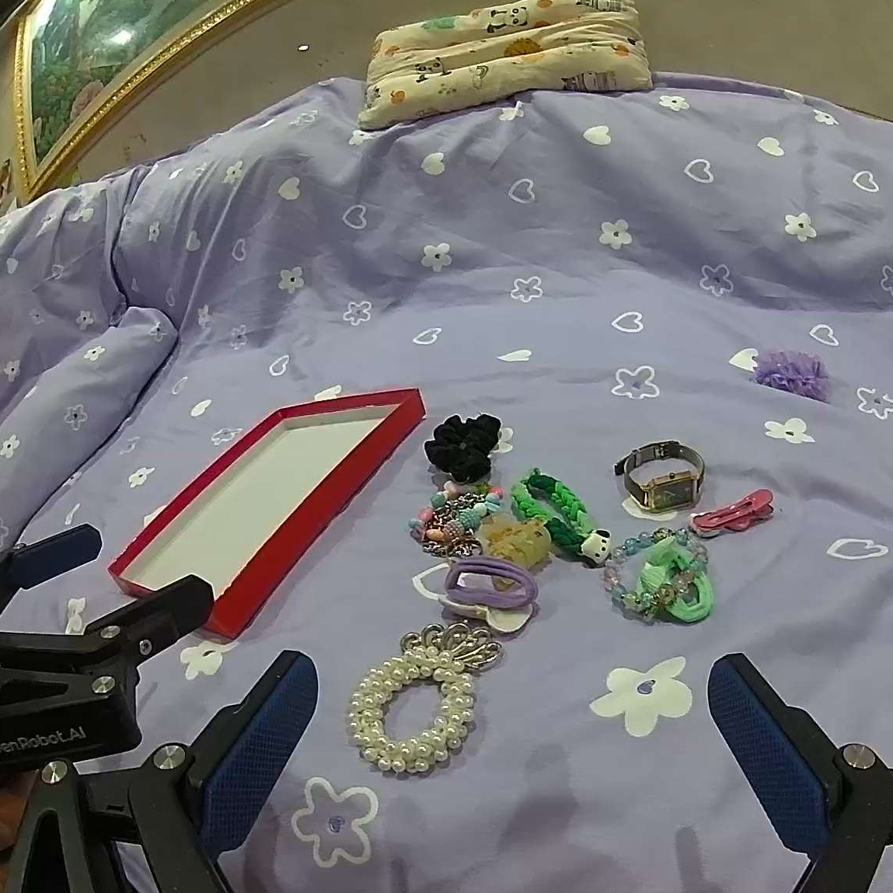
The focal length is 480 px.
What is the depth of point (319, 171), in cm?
53.5
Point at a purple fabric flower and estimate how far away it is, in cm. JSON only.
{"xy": [786, 371], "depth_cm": 35.6}
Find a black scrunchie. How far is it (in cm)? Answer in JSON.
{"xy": [462, 445], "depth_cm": 37.6}
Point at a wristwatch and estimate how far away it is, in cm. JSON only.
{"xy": [669, 491], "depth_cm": 29.3}
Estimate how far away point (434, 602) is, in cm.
26.0
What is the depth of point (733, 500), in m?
0.288
